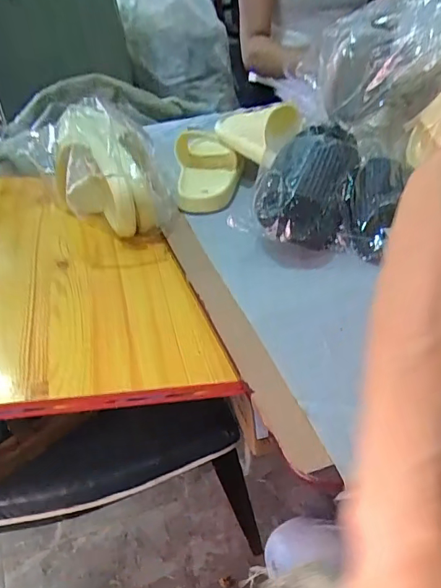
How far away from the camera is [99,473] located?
0.641 m

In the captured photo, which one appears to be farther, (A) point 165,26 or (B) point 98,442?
(A) point 165,26

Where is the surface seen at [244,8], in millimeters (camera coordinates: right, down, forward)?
(57, -554, 1240)

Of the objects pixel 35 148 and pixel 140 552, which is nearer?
pixel 35 148

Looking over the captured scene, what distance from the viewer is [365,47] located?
0.696 metres

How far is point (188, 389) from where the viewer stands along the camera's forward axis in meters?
0.460

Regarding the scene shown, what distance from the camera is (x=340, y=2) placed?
1.431 m

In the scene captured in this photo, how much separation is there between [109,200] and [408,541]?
571 mm

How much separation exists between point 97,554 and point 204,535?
0.872 ft

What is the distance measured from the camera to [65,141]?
0.769m

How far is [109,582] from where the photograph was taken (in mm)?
955

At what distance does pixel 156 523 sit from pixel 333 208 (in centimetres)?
88.3

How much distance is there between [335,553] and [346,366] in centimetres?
21.5

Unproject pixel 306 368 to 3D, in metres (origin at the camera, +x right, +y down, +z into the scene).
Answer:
(0.085, 0.079, 0.458)

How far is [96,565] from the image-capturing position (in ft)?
3.276

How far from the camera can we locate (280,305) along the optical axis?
1.808 ft

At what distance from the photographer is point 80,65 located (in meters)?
2.080

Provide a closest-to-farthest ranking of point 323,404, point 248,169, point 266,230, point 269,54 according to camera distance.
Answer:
1. point 323,404
2. point 266,230
3. point 248,169
4. point 269,54

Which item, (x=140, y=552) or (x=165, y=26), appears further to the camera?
(x=165, y=26)

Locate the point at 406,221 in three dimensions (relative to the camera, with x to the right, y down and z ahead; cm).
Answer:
(10.9, -3.5, 29.8)

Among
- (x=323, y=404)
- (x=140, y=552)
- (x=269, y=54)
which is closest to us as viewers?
(x=323, y=404)

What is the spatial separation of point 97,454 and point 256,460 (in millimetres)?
657

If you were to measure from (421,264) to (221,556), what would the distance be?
948mm
